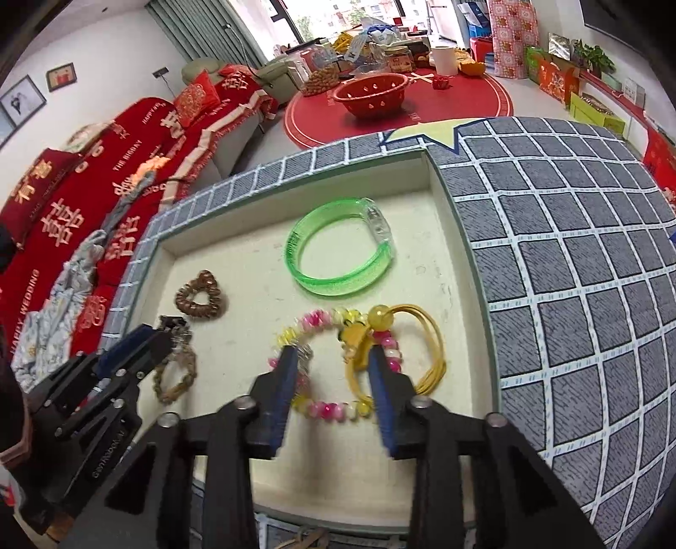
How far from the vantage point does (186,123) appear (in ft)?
4.74

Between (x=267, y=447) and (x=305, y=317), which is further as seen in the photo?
(x=305, y=317)

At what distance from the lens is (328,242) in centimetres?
18.4

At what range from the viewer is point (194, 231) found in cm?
23.3

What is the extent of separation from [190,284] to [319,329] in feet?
0.44

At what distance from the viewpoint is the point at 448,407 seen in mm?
107

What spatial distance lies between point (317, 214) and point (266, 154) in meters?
1.68

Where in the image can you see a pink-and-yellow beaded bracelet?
(330, 410)

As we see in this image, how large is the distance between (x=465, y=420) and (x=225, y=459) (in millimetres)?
74

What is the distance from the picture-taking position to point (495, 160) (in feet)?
0.55

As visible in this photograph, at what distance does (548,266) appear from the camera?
117mm

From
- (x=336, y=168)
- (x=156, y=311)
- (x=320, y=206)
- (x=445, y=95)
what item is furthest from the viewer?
(x=445, y=95)

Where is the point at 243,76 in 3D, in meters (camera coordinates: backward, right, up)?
(-1.388, -0.660, 1.604)

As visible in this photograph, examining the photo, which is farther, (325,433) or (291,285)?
(291,285)

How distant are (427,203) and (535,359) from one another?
12.5cm

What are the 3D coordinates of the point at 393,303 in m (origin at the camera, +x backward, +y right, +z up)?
(-0.145, 0.035, -0.008)

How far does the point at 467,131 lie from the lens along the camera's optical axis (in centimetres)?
19.7

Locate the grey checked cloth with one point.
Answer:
(571, 254)

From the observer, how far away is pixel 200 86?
4.239 feet
